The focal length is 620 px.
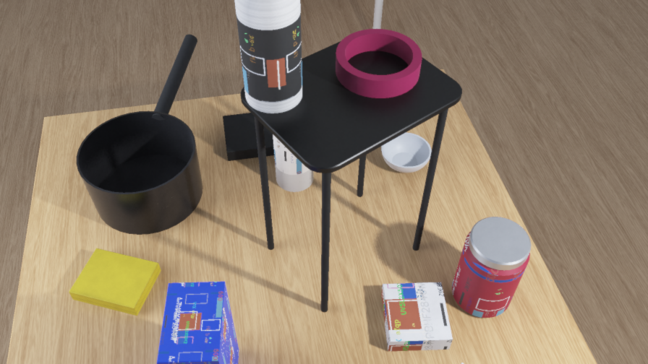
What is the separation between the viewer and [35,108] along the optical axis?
204.1cm

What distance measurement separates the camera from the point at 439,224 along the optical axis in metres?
0.93

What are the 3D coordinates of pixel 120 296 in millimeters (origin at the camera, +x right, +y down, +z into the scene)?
(-271, 152, 822)

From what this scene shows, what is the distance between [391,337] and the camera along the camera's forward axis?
2.548 feet

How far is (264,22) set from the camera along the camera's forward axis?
22.52 inches

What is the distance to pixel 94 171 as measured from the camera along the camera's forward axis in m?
0.95

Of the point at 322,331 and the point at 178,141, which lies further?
the point at 178,141

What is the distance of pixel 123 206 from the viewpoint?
34.02 inches

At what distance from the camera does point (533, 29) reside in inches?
92.99

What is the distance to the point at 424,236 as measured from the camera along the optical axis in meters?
0.92

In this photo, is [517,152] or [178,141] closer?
[178,141]

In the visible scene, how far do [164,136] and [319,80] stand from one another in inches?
15.33

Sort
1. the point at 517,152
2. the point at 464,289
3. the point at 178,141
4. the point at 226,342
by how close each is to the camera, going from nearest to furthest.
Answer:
the point at 226,342, the point at 464,289, the point at 178,141, the point at 517,152

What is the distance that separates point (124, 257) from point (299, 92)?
0.38 metres

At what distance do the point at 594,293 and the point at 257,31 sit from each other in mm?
1330

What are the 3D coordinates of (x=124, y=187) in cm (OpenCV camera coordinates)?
(-31.3, 0.9, 97.2)

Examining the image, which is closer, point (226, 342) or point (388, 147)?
point (226, 342)

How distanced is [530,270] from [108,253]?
597mm

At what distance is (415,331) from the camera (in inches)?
30.80

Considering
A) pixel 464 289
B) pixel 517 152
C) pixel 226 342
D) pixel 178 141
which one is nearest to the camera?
pixel 226 342

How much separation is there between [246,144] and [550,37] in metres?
1.71

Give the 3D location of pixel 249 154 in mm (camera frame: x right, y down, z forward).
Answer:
(-122, -45, 1015)

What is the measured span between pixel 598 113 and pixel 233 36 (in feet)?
4.32
